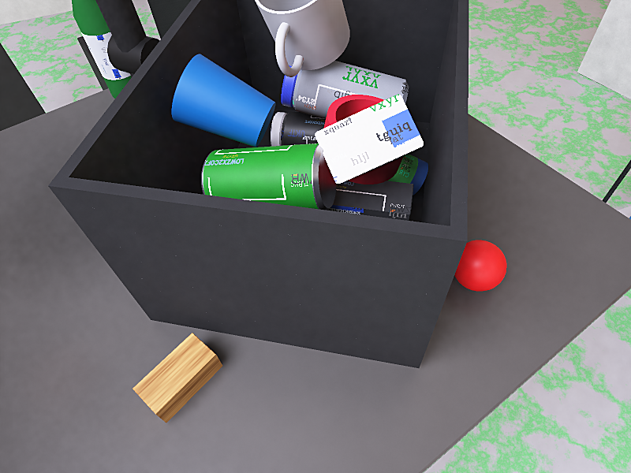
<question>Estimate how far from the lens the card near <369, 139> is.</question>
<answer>Around 404 millimetres.</answer>
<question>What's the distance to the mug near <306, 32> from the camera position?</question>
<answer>About 467 millimetres from the camera.</answer>
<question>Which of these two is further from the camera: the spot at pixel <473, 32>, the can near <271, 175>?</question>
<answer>Farther: the spot at pixel <473, 32></answer>
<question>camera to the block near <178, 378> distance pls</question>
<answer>The block near <178, 378> sits about 427 millimetres away.</answer>
